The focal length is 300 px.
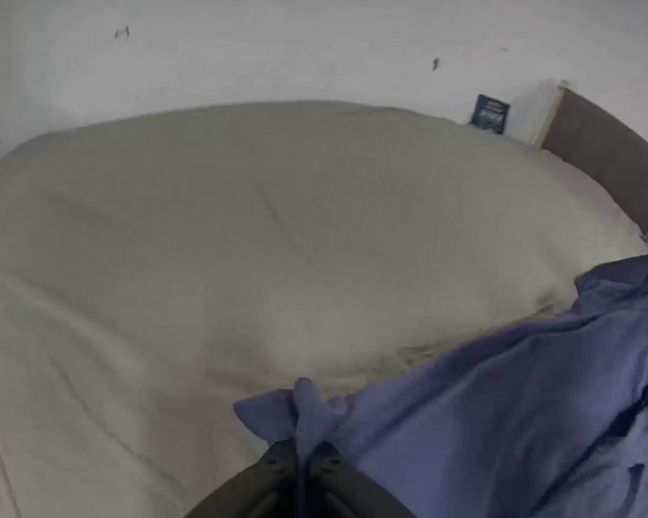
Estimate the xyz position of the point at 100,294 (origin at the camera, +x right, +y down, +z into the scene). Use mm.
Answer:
(-233, 27, 261)

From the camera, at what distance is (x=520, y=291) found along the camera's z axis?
35.6 centimetres

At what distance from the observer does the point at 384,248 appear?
1.205ft

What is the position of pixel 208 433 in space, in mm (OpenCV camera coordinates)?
(-86, 127, 188)

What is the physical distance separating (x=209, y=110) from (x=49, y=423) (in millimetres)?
789

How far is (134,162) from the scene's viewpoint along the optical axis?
0.475 m

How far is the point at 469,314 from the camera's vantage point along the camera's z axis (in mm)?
311

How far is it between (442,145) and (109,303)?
75.4 cm

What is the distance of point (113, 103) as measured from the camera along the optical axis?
2.414 feet

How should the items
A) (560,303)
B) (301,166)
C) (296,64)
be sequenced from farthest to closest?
1. (296,64)
2. (301,166)
3. (560,303)

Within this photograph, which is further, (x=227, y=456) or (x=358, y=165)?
(x=358, y=165)

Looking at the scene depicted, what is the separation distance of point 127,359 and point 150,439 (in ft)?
0.251

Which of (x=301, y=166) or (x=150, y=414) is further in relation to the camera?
(x=301, y=166)

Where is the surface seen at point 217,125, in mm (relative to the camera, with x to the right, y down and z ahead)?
(-233, -312, 631)

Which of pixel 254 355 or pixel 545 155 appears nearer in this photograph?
pixel 254 355

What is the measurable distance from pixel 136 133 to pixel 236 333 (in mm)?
622

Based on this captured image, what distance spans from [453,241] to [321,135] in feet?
1.205

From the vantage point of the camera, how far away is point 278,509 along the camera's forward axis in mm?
67

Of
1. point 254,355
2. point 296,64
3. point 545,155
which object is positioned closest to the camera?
point 254,355

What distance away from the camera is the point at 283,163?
49.7 cm

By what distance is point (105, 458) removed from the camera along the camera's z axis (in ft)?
0.506

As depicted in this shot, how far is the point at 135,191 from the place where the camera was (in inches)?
15.90

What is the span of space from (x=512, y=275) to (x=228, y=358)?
0.379 meters
